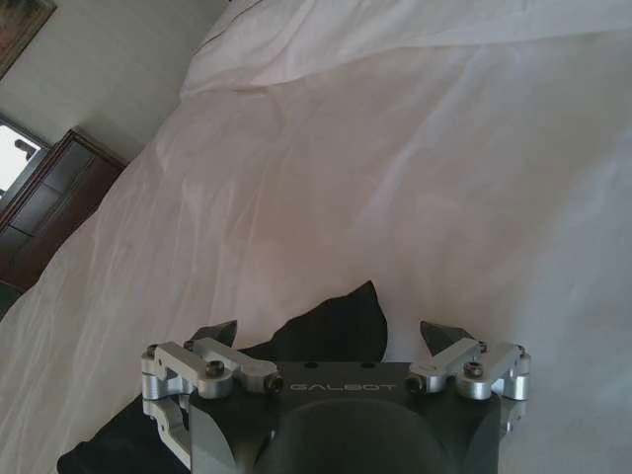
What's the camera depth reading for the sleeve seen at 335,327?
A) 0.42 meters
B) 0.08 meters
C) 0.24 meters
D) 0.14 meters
C
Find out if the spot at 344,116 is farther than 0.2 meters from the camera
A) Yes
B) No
A
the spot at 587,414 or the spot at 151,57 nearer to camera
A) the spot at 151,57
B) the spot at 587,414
B
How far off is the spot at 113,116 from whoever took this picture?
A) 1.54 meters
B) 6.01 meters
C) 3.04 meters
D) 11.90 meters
C
